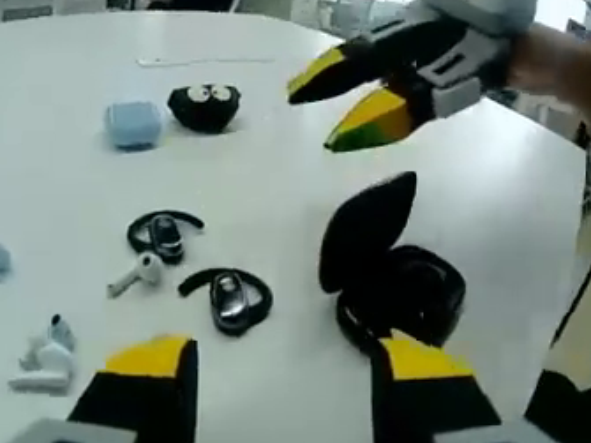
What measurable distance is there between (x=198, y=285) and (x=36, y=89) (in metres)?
0.36

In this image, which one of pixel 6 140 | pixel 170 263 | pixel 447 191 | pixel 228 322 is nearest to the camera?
pixel 228 322

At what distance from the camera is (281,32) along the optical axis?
921 millimetres

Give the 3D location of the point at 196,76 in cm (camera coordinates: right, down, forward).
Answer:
(-13.9, -19.9, 47.8)

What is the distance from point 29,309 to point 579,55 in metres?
0.38

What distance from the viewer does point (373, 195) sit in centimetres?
18.7

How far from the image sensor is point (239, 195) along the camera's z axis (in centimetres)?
27.6

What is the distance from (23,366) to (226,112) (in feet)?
0.95

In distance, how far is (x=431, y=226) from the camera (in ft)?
0.95

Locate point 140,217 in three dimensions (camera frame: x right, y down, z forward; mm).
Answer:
(-97, 0, 219)

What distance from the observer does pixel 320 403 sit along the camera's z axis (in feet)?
0.51

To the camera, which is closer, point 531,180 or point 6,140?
point 6,140

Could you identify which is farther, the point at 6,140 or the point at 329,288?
the point at 6,140

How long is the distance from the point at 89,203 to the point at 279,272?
138 mm

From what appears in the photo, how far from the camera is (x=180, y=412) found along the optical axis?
0.272ft

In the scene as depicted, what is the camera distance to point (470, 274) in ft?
0.82

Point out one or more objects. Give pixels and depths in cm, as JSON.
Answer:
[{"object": "pale blue case", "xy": [134, 122], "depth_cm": 28.7}, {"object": "open black earbud case", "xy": [390, 277], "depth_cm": 20.5}]

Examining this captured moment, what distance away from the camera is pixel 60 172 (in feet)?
0.81
